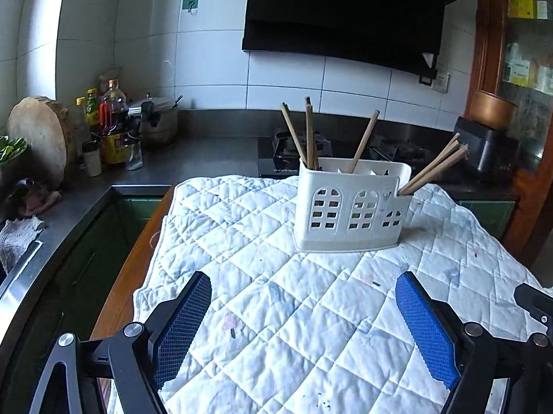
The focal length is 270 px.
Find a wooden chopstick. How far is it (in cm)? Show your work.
Location: (289, 124)
Endpoints: (282, 103), (306, 167)
Span in pixels = sqrt((306 - 282)^2 + (167 - 103)^2) = 68 px
Real span ≈ 10.2 cm
Distance = focal length * real span / span in pixels = 270 * 10.2 / 68 = 40.5 cm
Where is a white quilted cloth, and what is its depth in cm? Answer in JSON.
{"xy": [320, 387], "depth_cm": 22.6}
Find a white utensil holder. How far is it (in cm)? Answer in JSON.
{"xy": [356, 211], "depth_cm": 40.6}
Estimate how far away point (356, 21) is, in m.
0.89
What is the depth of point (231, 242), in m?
0.43
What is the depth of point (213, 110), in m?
1.04
